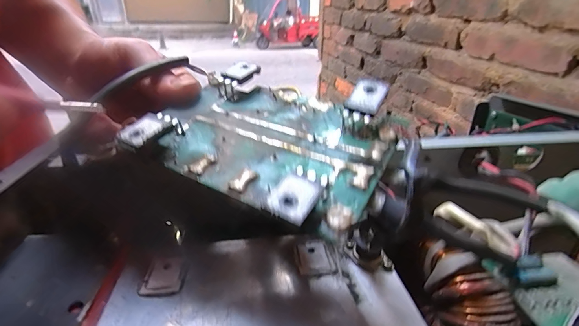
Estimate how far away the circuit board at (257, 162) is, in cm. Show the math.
Opposite edges: (129, 125), (360, 223)
Physical size ≈ 12.8 cm
Size in the image = sqrt((360 - 129)^2 + (223 - 125)^2) = 251 px
Focal length ≈ 310 px
Depth = focal length * physical size / size in the image = 310 * 12.8 / 251 = 15.8 cm
